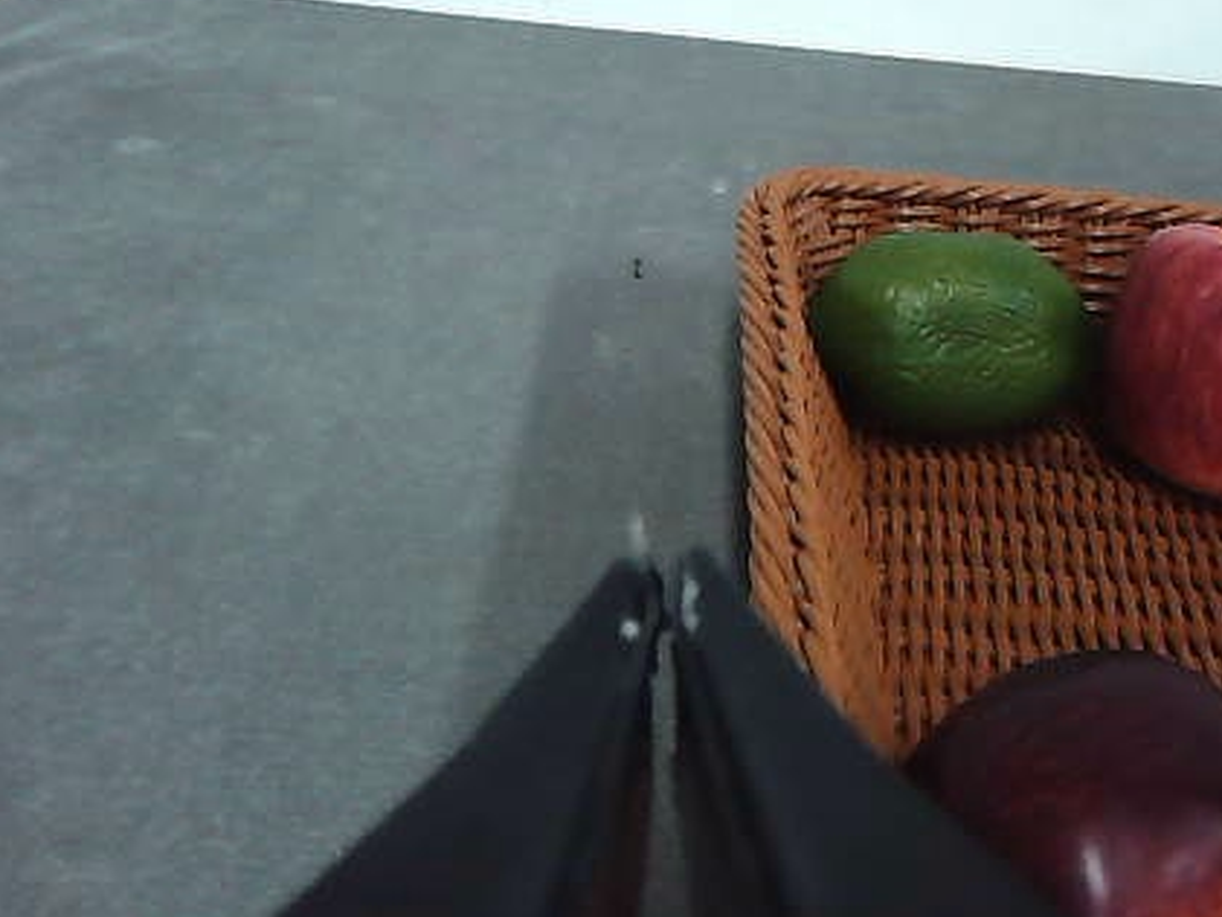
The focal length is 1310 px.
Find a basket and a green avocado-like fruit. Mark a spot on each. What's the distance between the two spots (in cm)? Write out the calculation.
Basket: pixel (918, 570), depth ≈ 32.6 cm
Green avocado-like fruit: pixel (944, 329), depth ≈ 35.0 cm
Difference in the image plane ≈ 6.0 cm
Depth difference = 35.0 - 32.6 = 2.4 cm
Distance = sqrt(difference in the image plane^2 + depth difference^2) = sqrt(6.0^2 + 2.4^2) = 6.5 cm
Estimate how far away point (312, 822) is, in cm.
25.6
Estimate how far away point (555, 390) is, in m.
0.401
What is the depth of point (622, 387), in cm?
40.6
